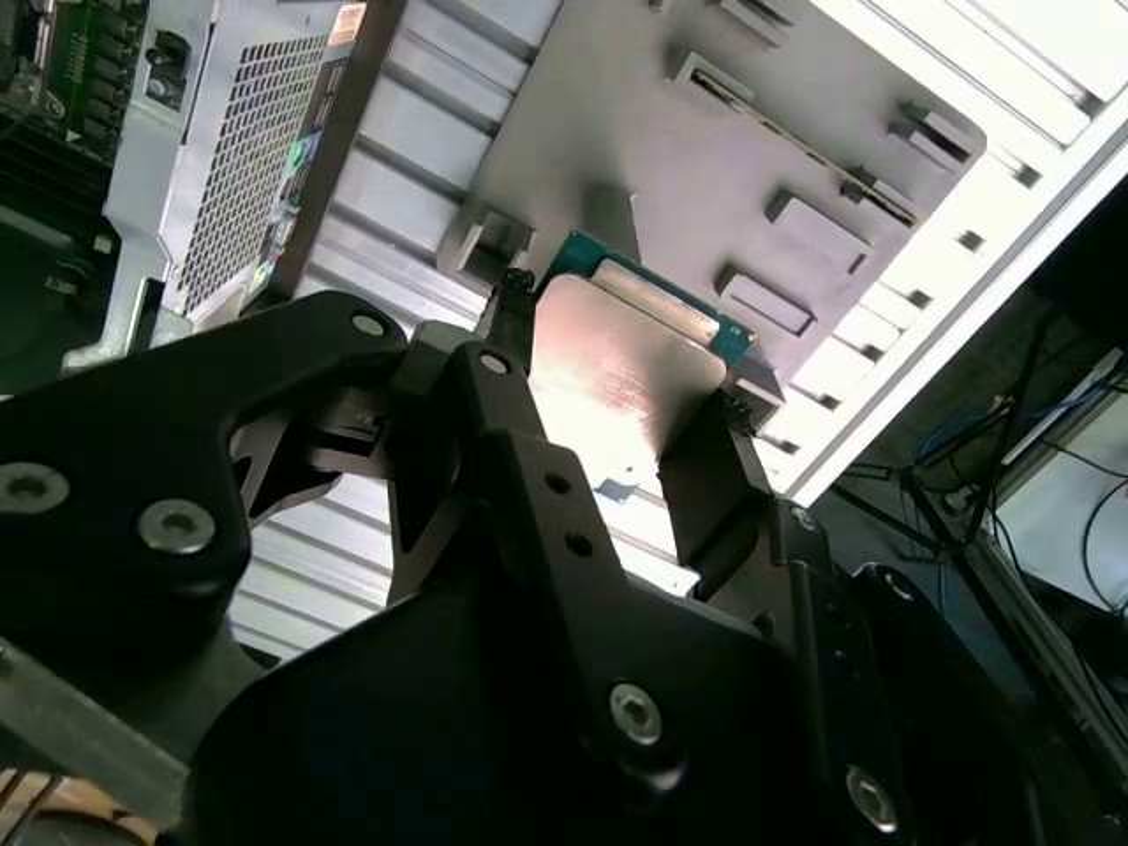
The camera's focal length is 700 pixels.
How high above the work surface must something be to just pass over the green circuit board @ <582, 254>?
24.9 cm.
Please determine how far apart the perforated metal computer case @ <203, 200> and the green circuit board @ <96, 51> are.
15.9 cm.
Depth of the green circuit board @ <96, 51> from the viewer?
32.5 cm.
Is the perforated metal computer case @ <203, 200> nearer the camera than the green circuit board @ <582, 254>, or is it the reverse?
The green circuit board.
